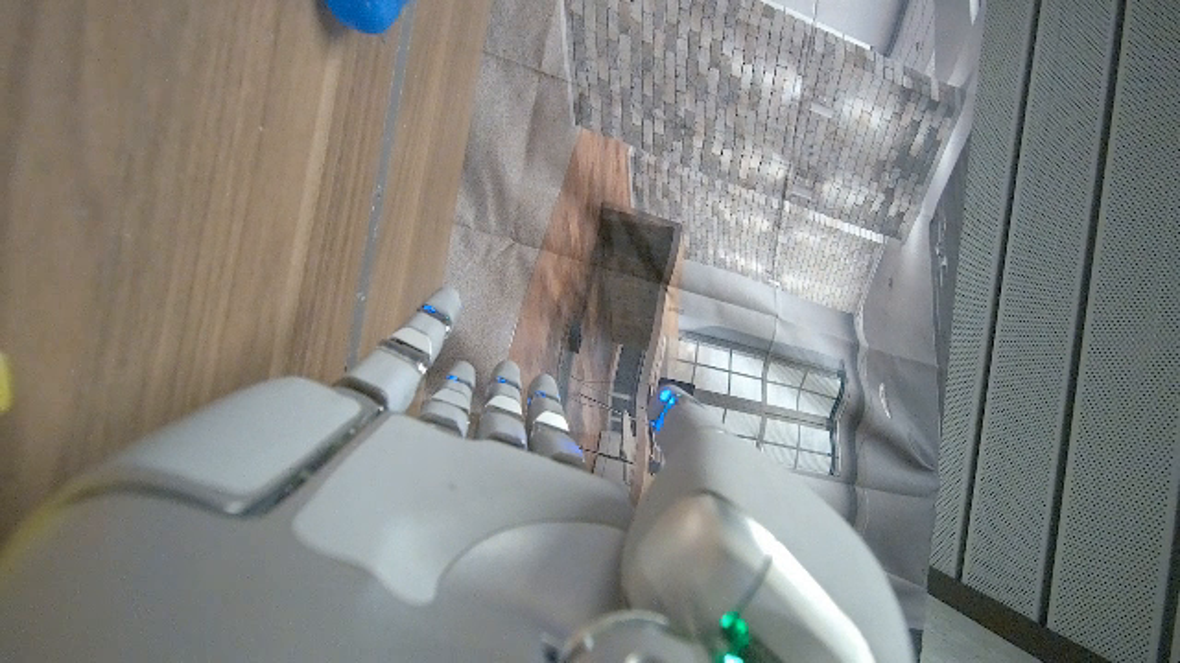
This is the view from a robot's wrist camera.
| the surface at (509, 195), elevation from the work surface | 6.1 cm |
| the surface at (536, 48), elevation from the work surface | 6.4 cm |
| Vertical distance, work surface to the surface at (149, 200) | 0.0 cm |
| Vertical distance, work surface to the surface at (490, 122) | 2.2 cm |
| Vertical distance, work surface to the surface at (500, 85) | 2.5 cm |
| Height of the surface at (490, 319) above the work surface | 6.4 cm |
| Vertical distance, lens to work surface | 9.9 cm |
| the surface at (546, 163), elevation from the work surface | 10.2 cm |
